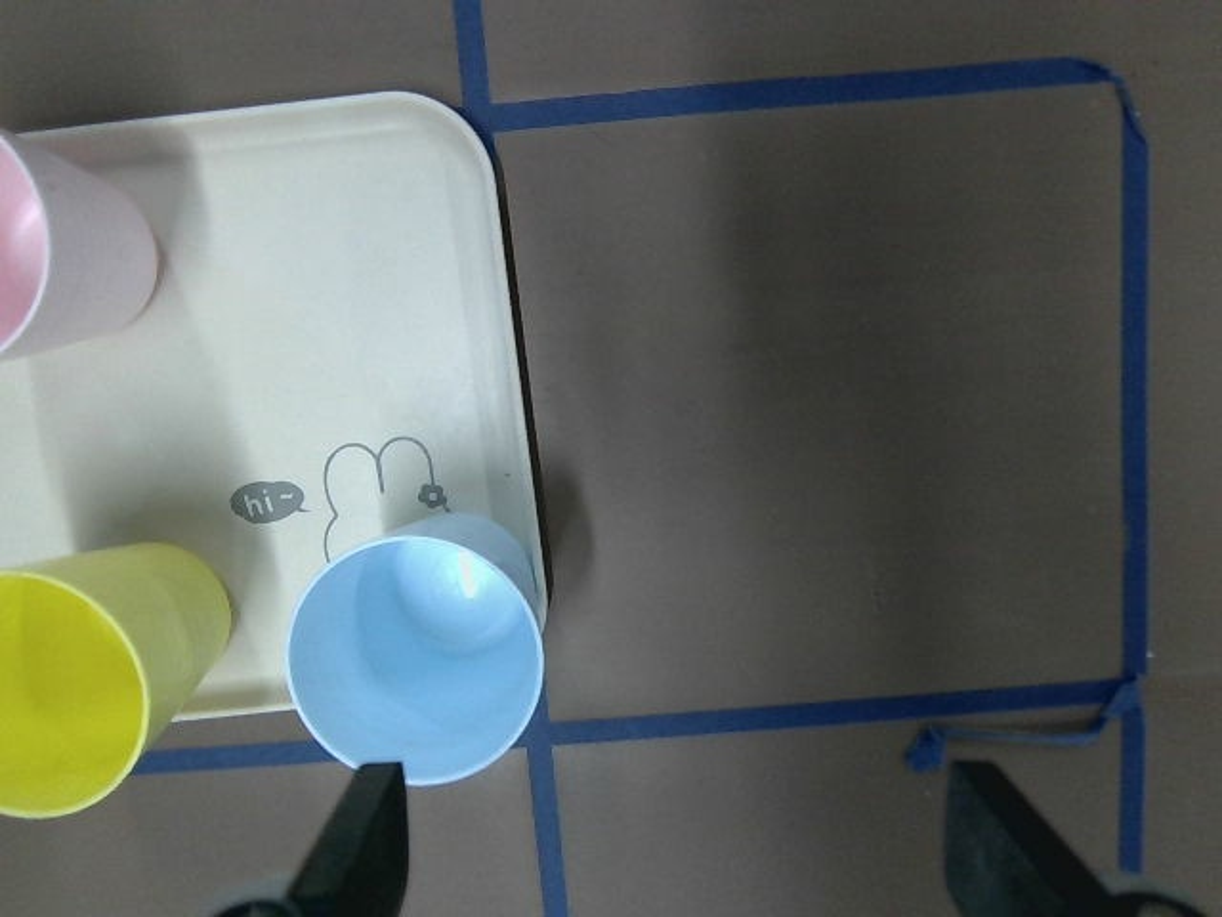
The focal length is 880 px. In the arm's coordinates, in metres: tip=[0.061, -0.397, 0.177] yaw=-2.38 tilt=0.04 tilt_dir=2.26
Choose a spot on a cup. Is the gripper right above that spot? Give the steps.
Cup: pixel (142, 650)
Going straight down, the gripper lands at: (649, 539)
Offset right in the image: about -0.154 m
Offset up in the image: about -0.012 m
Image right, in the arm's axes = (cos(yaw), sin(yaw)) = (cos(-2.38), sin(-2.38)) = (-0.724, -0.690)
Image up, in the arm's axes = (-sin(yaw), cos(yaw)) = (0.690, -0.724)
Move = offset right * image right + offset up * image up = -0.154 * (-0.724, -0.690) + (-0.012) * (0.690, -0.724) = (0.103, 0.115) m
Target = tip + move = (0.061, -0.397) + (0.103, 0.115) = (0.164, -0.282) m
Distance to move = sqrt(0.103^2 + 0.115^2) = 0.154 m
Lined up (within 0.02 m)? 0.154 >= 0.02, so no
